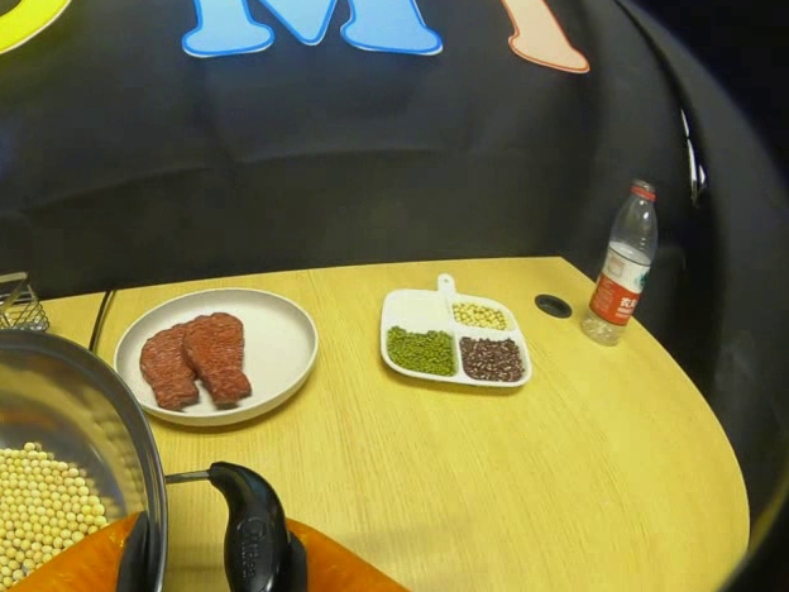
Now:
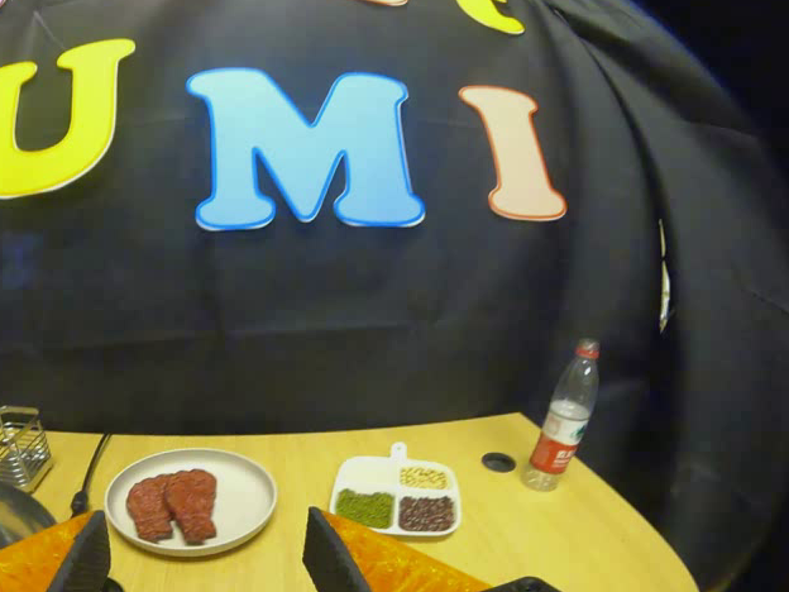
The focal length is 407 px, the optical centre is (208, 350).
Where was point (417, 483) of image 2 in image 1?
[474, 322]
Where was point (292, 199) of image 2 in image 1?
[292, 24]
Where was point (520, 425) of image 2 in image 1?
[566, 270]
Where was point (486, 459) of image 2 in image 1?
[539, 302]
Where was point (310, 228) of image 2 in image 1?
[317, 52]
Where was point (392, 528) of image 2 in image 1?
[458, 375]
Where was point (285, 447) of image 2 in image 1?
[316, 281]
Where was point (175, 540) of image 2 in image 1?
[202, 405]
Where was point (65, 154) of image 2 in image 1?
[23, 16]
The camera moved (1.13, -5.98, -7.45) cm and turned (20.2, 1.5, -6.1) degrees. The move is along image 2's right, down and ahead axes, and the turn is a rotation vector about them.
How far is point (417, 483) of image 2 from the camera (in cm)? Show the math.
In image 1: (474, 322)
Lens distortion: too large to triangulate
Estimated depth ≈ 45.2 cm
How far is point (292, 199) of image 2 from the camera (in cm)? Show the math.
In image 1: (292, 24)
Lens distortion: too large to triangulate
Estimated depth ≈ 56.3 cm
